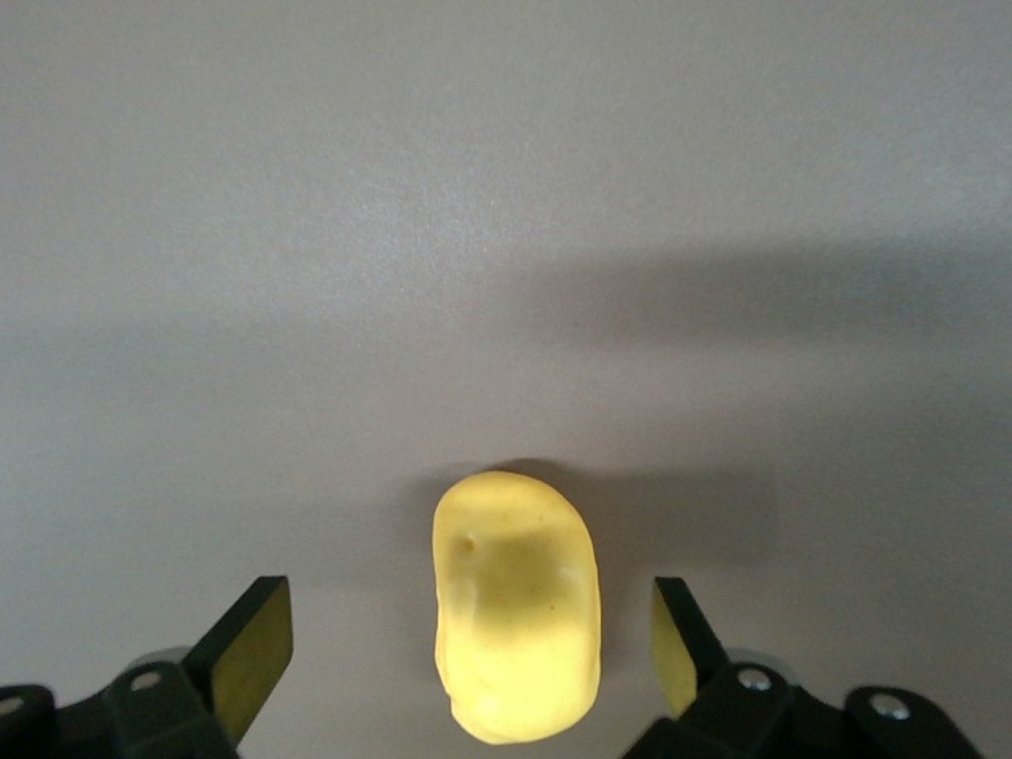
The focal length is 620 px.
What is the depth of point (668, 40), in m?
0.190
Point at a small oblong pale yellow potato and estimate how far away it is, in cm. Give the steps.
Pixel: (517, 633)
Endpoints: (439, 608), (599, 605)
Apparent size = sqrt((599 - 439)**2 + (608 - 605)**2) = 160 px
Physical size ~ 5.1 cm
Distance from the camera = focal length * physical size / apparent size = 620 * 5.1 / 160 = 19.8 cm
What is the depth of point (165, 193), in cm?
22.8
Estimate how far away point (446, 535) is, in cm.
19.5
